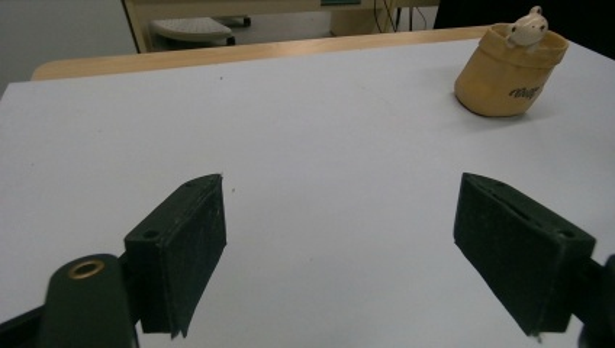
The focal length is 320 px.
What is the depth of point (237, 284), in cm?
18.6
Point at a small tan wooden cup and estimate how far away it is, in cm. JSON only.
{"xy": [502, 77], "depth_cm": 31.0}
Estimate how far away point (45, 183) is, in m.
0.23
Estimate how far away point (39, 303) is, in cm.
17.0
